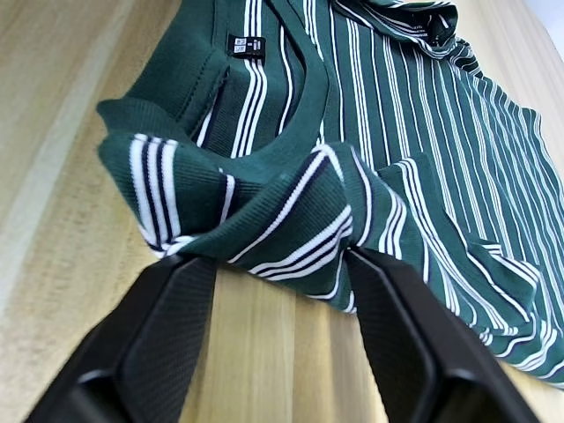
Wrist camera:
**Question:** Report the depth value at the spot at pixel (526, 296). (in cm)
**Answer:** about 15.7 cm

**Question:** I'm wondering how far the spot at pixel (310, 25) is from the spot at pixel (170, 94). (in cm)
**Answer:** about 11.9 cm

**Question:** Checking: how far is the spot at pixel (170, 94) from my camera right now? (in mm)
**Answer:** about 114 mm

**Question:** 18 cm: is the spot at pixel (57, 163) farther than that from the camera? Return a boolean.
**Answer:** false

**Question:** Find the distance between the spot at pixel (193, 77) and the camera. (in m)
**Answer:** about 0.119 m

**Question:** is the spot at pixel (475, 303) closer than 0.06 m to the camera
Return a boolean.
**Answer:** false

